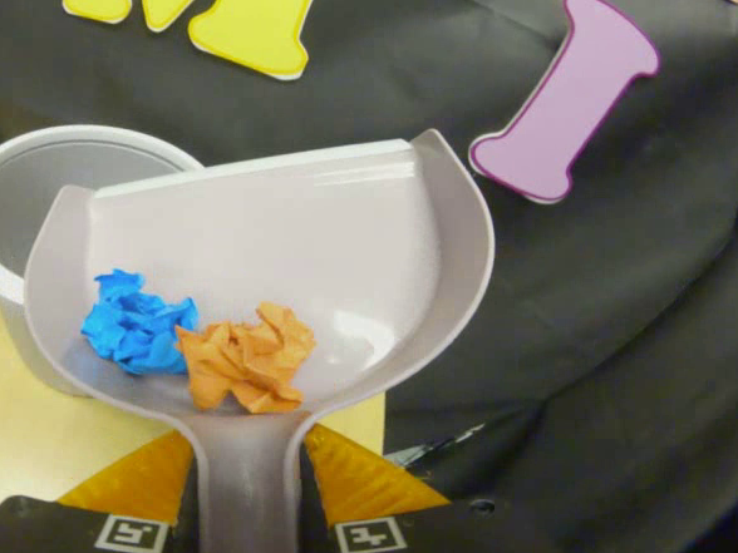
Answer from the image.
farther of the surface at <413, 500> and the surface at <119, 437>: the surface at <119, 437>
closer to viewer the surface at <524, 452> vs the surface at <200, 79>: the surface at <200, 79>
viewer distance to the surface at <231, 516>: 0.094 m
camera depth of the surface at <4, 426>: 0.265 m
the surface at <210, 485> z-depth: 0.099 m
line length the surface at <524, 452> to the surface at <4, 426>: 0.890 m
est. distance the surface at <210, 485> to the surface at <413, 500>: 0.059 m
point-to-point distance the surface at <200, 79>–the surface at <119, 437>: 0.470 m
